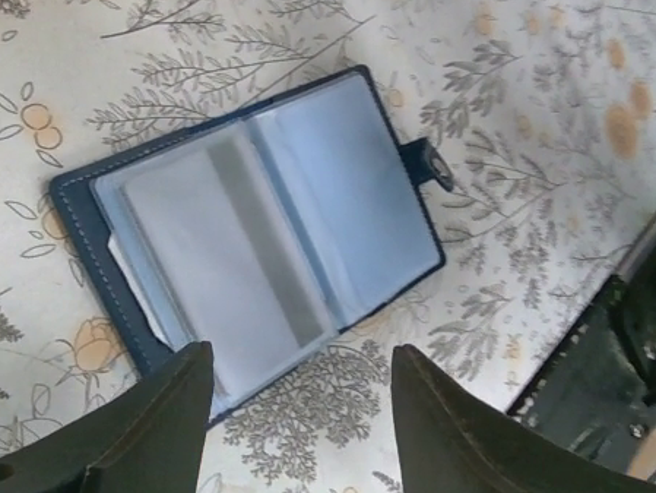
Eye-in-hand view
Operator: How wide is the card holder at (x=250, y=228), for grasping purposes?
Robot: 9.8 cm
